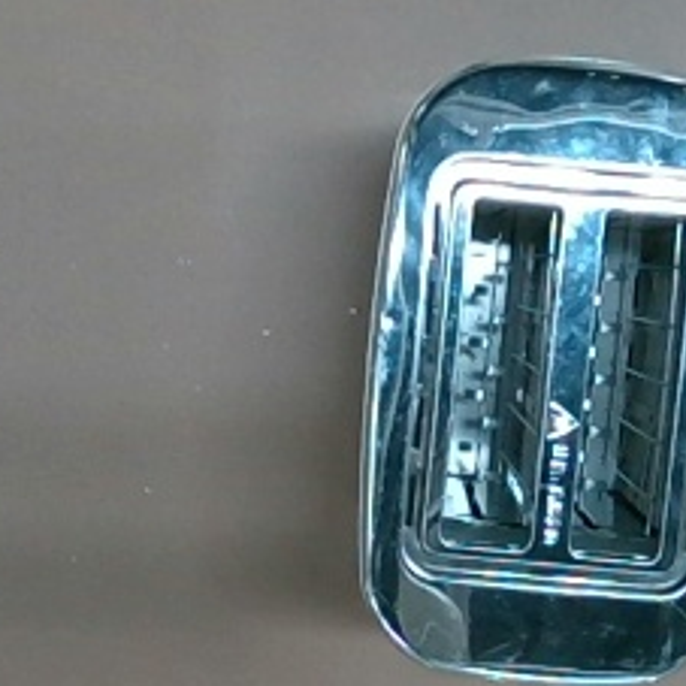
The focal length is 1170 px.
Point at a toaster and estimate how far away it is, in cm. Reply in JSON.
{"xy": [572, 400], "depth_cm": 46.8}
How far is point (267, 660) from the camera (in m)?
0.656
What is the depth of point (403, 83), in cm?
63.4
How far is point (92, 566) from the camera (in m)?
0.652
